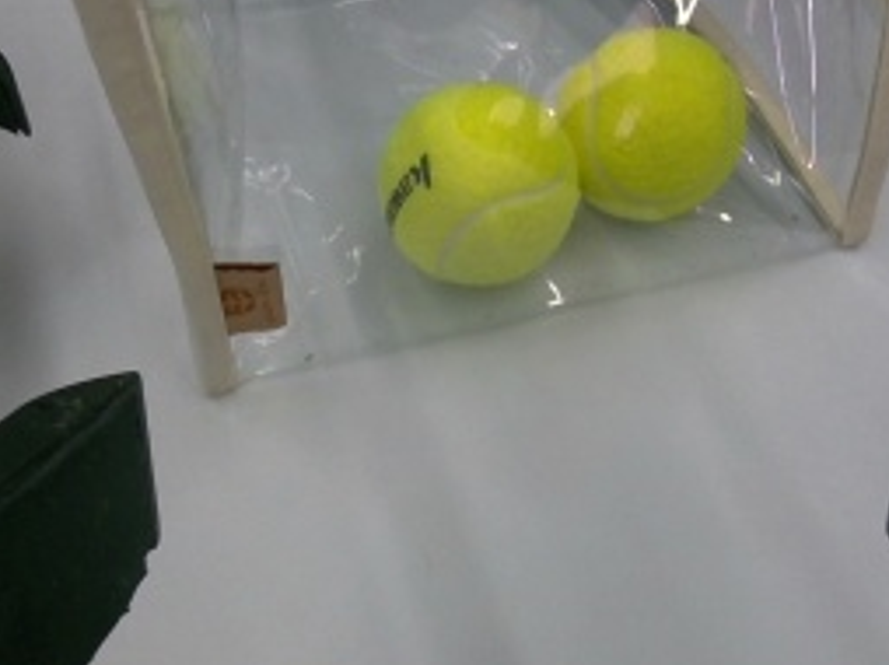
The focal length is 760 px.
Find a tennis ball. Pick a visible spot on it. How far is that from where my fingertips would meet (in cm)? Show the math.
Where the fingertips would meet: at (516, 411), depth ≈ 11.2 cm
Tennis ball: at (477, 176), depth ≈ 22.7 cm
Ahead = object depth - fingertip depth = 22.7 - 11.2 = 11.5 cm
Right of the fingertips ≈ -0.2 cm
Down from the fingertips ≈ -6.1 cm
Total distance = √(ahead² + right² + down²) = √(11.5² + (-0.2)² + (-6.1)²) = 13.0 cm
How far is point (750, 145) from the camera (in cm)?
31.7
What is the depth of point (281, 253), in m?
0.278
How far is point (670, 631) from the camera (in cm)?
21.6
